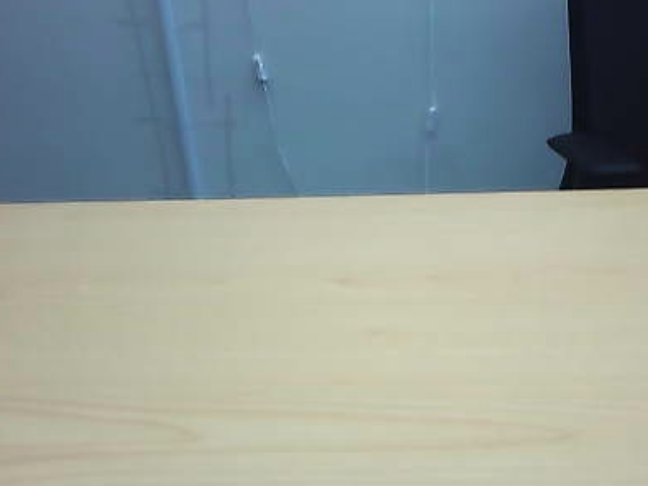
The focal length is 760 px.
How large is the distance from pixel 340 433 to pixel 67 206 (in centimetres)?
47.5

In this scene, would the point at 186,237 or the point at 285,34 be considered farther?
the point at 285,34

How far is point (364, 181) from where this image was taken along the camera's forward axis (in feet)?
6.366

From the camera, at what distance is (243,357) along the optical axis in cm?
46.9

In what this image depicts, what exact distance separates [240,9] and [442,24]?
0.470 metres

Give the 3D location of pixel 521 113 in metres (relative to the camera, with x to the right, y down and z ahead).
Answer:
(0.473, -0.311, 1.812)

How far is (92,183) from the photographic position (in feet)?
6.724

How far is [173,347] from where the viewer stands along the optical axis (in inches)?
19.22

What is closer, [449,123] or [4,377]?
[4,377]

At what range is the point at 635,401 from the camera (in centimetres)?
38.9

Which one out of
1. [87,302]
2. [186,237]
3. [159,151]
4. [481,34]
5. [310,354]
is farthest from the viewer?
[159,151]

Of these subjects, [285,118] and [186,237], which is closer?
[186,237]

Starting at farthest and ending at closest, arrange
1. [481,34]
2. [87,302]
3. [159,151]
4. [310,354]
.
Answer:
[159,151], [481,34], [87,302], [310,354]

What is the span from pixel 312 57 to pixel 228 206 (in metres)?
1.186

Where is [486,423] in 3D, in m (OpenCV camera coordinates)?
(0.084, 0.093, 0.384)

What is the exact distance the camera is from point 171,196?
203.7cm

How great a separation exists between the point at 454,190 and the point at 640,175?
76.1 cm

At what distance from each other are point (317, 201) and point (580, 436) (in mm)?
407

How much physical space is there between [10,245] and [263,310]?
27.7cm

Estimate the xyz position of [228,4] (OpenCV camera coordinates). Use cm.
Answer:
(-21.7, -54.9, 182.9)

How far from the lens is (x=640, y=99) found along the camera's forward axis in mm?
1415

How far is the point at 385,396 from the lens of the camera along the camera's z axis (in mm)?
415

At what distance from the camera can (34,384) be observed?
46.4 cm
